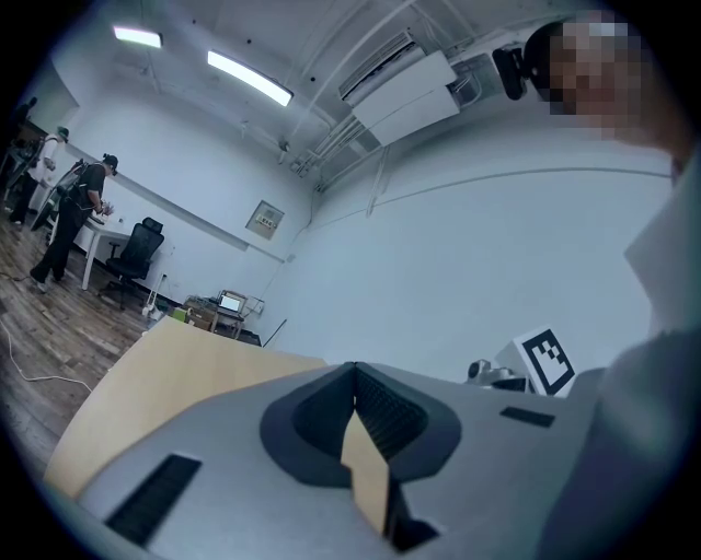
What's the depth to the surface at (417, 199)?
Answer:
Somewhere near 42.9 inches.
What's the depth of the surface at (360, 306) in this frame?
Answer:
42.5 inches from the camera.
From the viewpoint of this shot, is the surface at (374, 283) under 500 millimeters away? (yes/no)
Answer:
No
